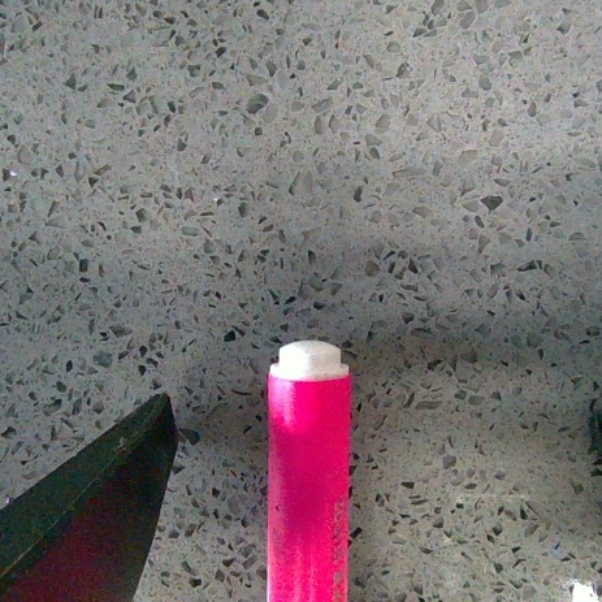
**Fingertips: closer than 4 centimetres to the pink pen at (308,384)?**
yep

